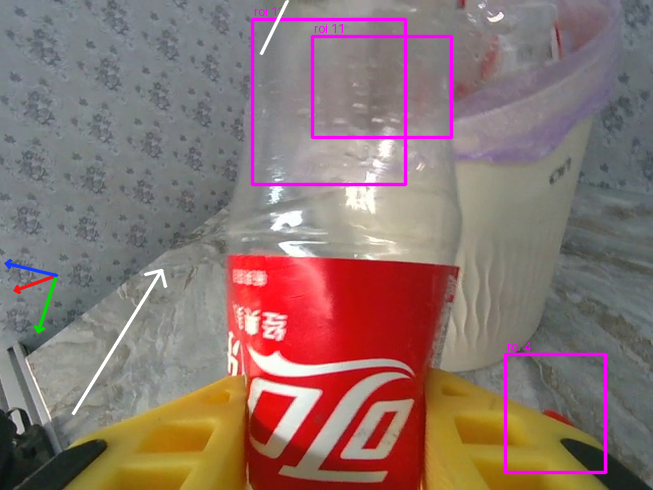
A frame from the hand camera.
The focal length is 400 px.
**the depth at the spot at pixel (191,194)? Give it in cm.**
80.7 cm

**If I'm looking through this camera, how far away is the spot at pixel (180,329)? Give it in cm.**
58.5 cm

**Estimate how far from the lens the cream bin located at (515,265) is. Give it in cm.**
31.4 cm

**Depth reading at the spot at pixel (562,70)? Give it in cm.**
21.5 cm

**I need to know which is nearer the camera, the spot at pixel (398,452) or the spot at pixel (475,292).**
The spot at pixel (398,452)

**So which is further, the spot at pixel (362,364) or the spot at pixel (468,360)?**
The spot at pixel (468,360)

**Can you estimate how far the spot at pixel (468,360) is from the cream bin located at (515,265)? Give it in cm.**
14.0 cm

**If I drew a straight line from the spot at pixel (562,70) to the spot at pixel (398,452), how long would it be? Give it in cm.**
22.8 cm

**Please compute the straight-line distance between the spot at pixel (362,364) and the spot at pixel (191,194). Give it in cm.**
80.2 cm

